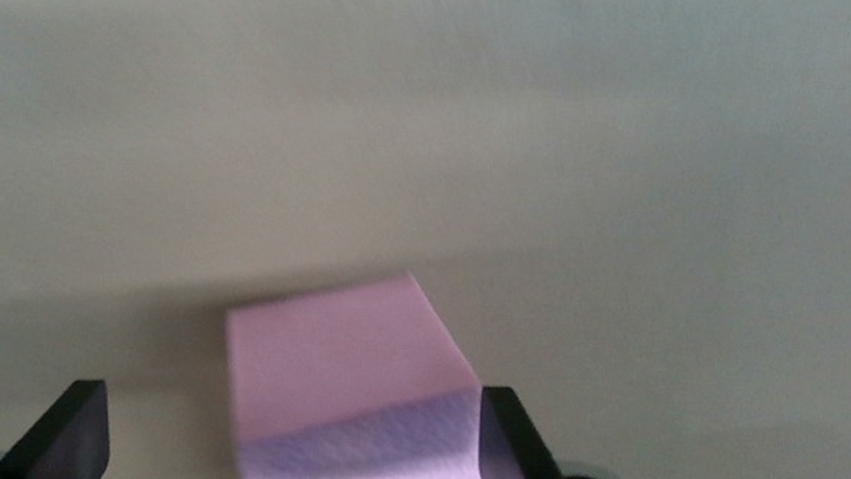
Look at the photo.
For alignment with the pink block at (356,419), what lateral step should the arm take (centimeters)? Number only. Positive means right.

1.5

